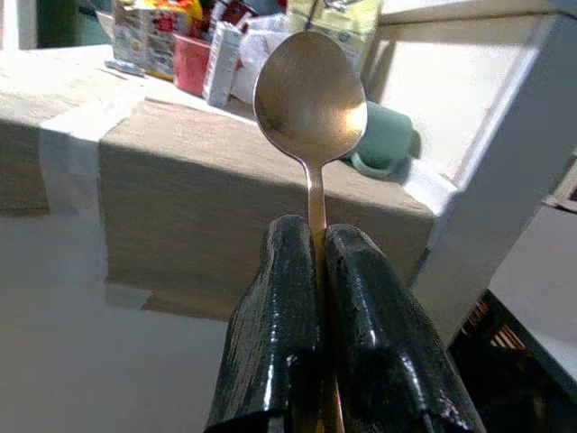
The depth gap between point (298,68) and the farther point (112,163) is 159 mm.
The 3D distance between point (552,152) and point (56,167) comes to 432 mm.
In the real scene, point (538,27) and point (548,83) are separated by 49 mm, point to point.
